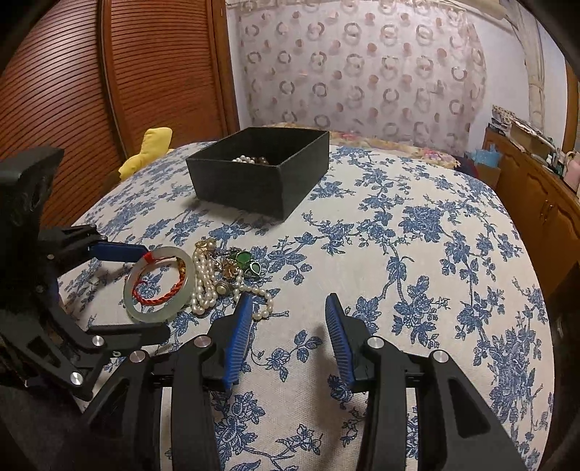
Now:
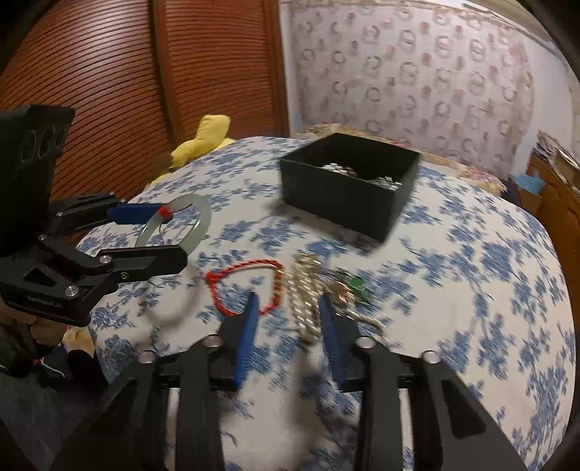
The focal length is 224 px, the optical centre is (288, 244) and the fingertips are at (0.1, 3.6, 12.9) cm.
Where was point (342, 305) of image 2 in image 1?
[231, 279]
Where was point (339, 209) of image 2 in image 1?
[239, 195]
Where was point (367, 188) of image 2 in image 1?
[259, 170]
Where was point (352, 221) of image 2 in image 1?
[252, 205]
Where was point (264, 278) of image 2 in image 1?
[171, 265]
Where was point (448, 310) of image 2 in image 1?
[350, 276]
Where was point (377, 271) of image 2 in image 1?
[272, 246]
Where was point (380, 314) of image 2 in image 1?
[268, 285]
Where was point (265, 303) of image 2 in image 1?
[170, 287]
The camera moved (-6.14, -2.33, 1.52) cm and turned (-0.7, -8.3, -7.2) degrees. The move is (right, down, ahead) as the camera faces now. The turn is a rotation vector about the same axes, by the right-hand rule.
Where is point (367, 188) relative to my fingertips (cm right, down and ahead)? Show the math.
Same point in image 1: (259, 170)
Lens distortion: too large to triangulate
Depth by eye ≈ 17.5 cm
Right of the camera ≈ 6.6 cm
Down from the camera ≈ -4.7 cm
Offset = (right, down, depth) − fingertips = (6.6, -4.7, 17.5) − (0.1, 3.6, 12.9) = (6.5, -8.3, 4.6) cm
Is that point where the fingertips would close? no
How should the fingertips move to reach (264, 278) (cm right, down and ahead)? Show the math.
Same point in image 1: (171, 265)
Lens distortion: too large to triangulate
Depth by eye ≈ 18.2 cm
Right of the camera = (x − centre x) × depth ÷ focal length = (264 − 288) × 18.2 ÷ 224 = -1.9 cm
Down from the camera = (y − centre y) × depth ÷ focal length = (278 − 244) × 18.2 ÷ 224 = 2.8 cm
Offset = (right, down, depth) − fingertips = (-1.9, 2.8, 18.2) − (0.1, 3.6, 12.9) = (-2.0, -0.8, 5.3) cm
Is that point where the fingertips would close? no
